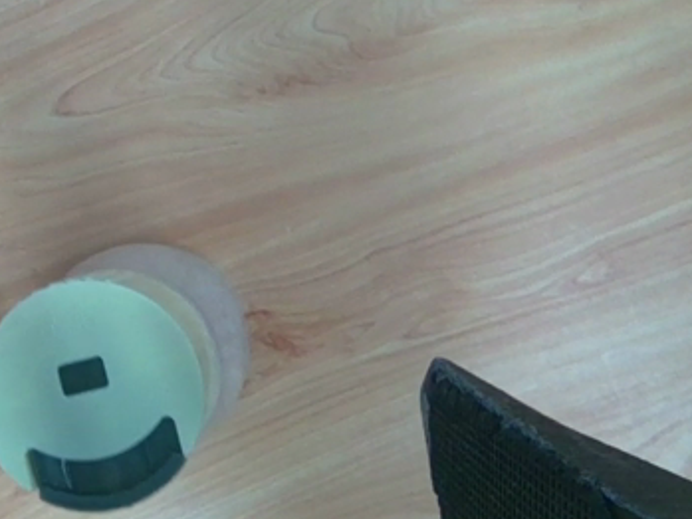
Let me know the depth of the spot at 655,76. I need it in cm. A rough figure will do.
29 centimeters
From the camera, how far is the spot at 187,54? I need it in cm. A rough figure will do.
27 centimeters
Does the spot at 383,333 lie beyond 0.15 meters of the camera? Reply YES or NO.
YES
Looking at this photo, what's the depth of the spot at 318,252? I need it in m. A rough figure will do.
0.28 meters
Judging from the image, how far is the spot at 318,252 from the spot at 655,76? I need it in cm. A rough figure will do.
12 centimeters
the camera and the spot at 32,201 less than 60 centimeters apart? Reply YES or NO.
YES
